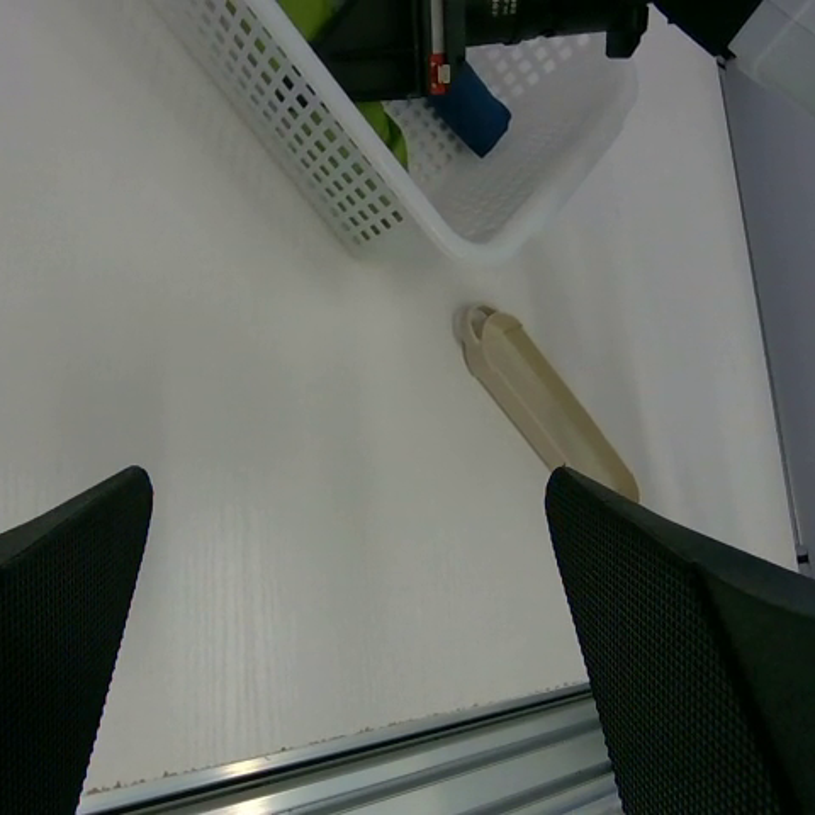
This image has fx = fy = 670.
do i go right to grab the basket at (479, 207)? yes
i need the depth for the basket at (479, 207)
Round it. approx. 40 cm
